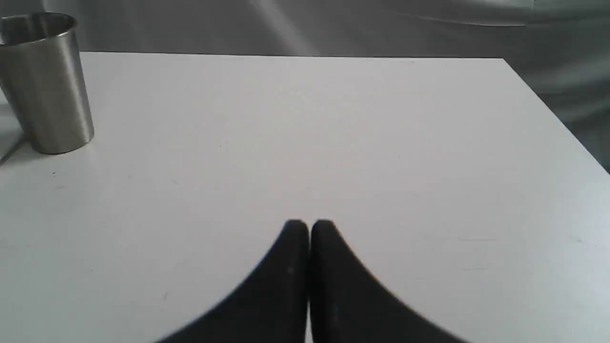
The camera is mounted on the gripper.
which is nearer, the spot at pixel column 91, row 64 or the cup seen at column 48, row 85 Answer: cup seen at column 48, row 85
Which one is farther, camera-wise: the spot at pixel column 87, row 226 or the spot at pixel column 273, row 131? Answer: spot at pixel column 273, row 131
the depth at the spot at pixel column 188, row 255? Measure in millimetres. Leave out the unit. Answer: 337
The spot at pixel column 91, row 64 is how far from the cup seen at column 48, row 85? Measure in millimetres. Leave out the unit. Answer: 230
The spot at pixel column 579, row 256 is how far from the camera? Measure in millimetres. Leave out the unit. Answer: 364
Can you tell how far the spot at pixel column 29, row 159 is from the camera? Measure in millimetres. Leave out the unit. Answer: 425
